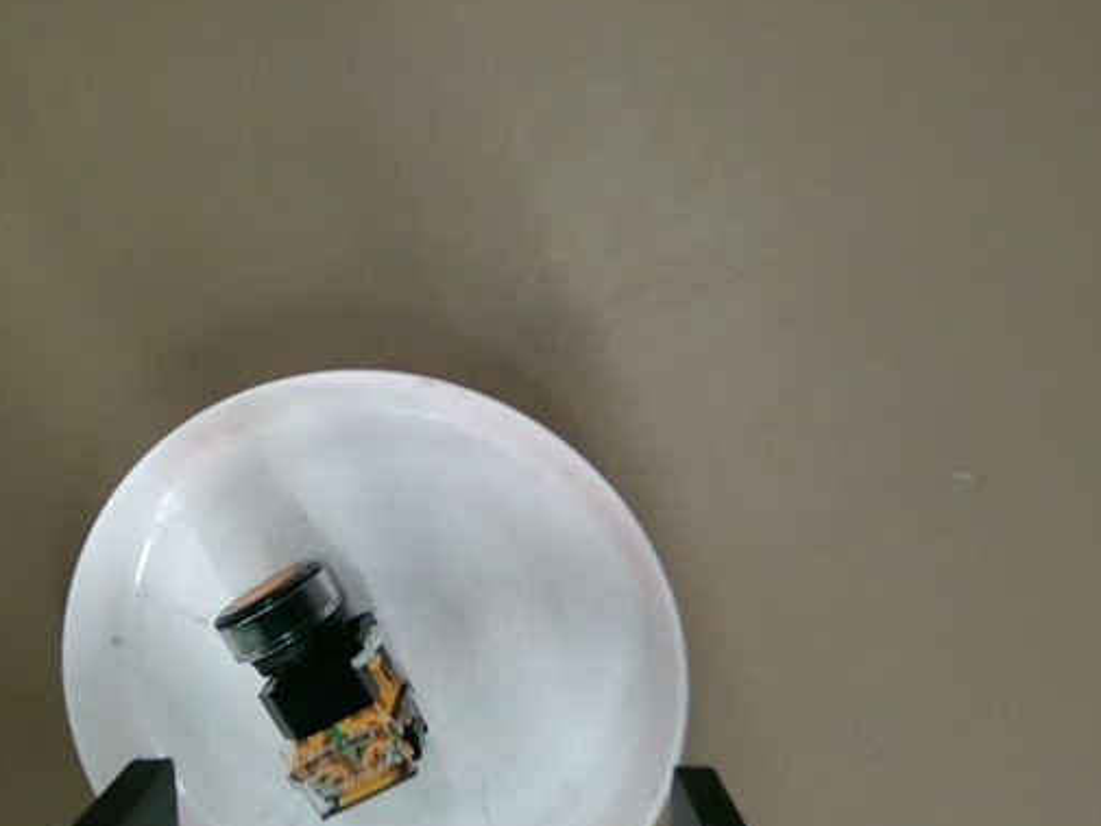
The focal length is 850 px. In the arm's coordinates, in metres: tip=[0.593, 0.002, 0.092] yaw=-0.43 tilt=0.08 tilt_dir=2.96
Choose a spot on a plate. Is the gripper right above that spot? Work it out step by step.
Plate: pixel (526, 585)
Going straight down, the gripper lands at: (471, 639)
Error right in the image ≈ 0.016 m
Error up in the image ≈ 0.017 m
Image right, in the arm's axes = (cos(yaw), sin(yaw)) = (cos(-0.43), sin(-0.43)) = (0.909, -0.417)
Image up, in the arm's axes = (-sin(yaw), cos(yaw)) = (0.417, 0.909)
Move = error right * image right + error up * image up = 0.016 * (0.909, -0.417) + 0.017 * (0.417, 0.909) = (0.022, 0.009) m
Goal = tip + move = (0.593, 0.002) + (0.022, 0.009) = (0.615, 0.011) m
Length of the move = sqrt(0.022^2 + 0.009^2) = 0.024 m
Lined up (within 0.02 m)? 0.024 >= 0.02, so no
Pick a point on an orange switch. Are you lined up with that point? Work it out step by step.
Orange switch: pixel (319, 687)
Going straight down, the gripper lands at: (471, 639)
Error right in the image ≈ -0.038 m
Error up in the image ≈ -0.005 m
Image right, in the arm's axes = (cos(yaw), sin(yaw)) = (cos(-0.43), sin(-0.43)) = (0.909, -0.417)
Image up, in the arm's axes = (-sin(yaw), cos(yaw)) = (0.417, 0.909)
Move = error right * image right + error up * image up = -0.038 * (0.909, -0.417) + (-0.005) * (0.417, 0.909) = (-0.037, 0.011) m
Goal = tip + move = (0.593, 0.002) + (-0.037, 0.011) = (0.556, 0.013) m
Length of the move = sqrt((-0.037)^2 + 0.011^2) = 0.039 m
Lined up (within 0.02 m)? 0.039 >= 0.02, so no
